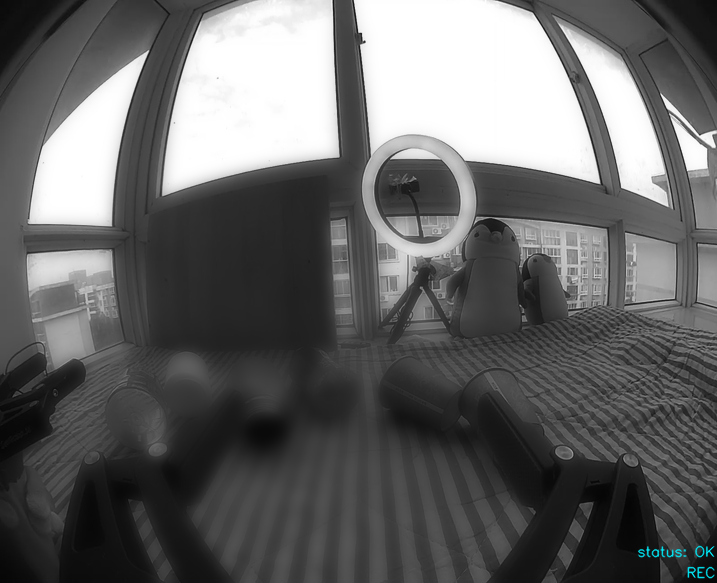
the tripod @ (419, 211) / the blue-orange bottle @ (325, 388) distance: 45 centimeters
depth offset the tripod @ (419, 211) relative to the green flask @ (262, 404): 33 centimeters
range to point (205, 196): 62 centimeters
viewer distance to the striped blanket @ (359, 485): 21 centimeters
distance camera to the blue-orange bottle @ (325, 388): 31 centimeters
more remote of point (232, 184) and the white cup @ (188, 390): point (232, 184)
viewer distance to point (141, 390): 22 centimeters
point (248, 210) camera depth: 59 centimeters
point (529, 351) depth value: 45 centimeters
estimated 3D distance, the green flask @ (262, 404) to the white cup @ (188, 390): 14 centimeters
